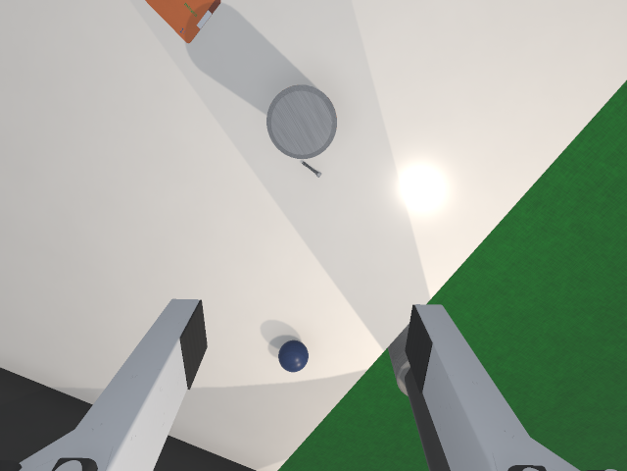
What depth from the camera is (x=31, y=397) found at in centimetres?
51.5

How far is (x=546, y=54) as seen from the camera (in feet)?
1.14

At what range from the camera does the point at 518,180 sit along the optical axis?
1.308 ft

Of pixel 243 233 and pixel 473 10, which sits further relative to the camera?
pixel 243 233

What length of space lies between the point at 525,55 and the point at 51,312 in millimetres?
675

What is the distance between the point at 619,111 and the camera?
3.499 ft

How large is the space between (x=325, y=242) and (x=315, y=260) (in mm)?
28

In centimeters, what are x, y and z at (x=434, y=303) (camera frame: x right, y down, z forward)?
(48.4, 27.2, 135.5)

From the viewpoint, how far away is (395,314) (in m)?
0.47

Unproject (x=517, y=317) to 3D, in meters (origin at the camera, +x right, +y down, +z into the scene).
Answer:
(0.828, 0.332, 1.374)

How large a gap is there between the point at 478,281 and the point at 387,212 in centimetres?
106.9

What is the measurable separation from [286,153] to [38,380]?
574mm

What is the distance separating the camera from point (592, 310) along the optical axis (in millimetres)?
1355

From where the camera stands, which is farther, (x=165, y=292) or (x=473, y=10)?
(x=165, y=292)

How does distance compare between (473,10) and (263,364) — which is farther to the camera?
(263,364)

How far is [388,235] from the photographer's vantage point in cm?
42.9

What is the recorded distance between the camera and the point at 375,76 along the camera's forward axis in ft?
1.18
